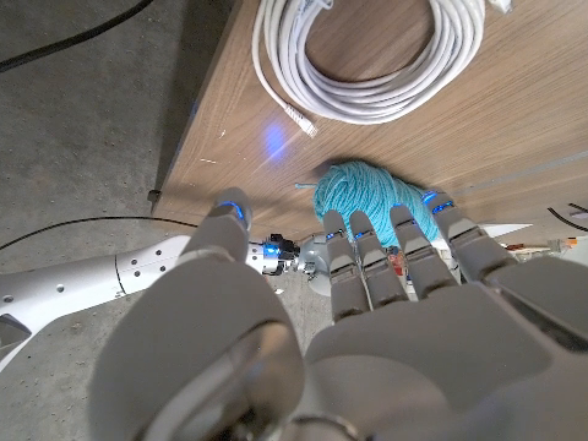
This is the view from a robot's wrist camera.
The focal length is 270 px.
depth from camera for the surface at (x=148, y=77)
No need to be exact. Don't use digits.
=> Thirty-seven inches.
depth from camera for the surface at (x=132, y=121)
No need to be exact. Don't use digits.
=> Thirty-five inches.
depth from camera for the surface at (x=54, y=336)
No need to be exact. Don't use digits.
=> Twenty-eight inches.
depth from camera for the surface at (x=31, y=75)
No need to be exact. Don't use digits.
=> Thirty-one inches.
depth from camera for the surface at (x=170, y=96)
No need to be exact. Don't use digits.
=> Thirty-eight inches.
depth from camera for the surface at (x=105, y=330)
No need to be exact. Don't use digits.
=> Thirty inches.
depth from camera for the surface at (x=75, y=18)
No need to be exact. Don't use digits.
=> Thirty-four inches.
What distance is there between the surface at (x=132, y=121) and the surface at (x=148, y=77)? No need to be exact. Don't use digits.
=> Six inches.
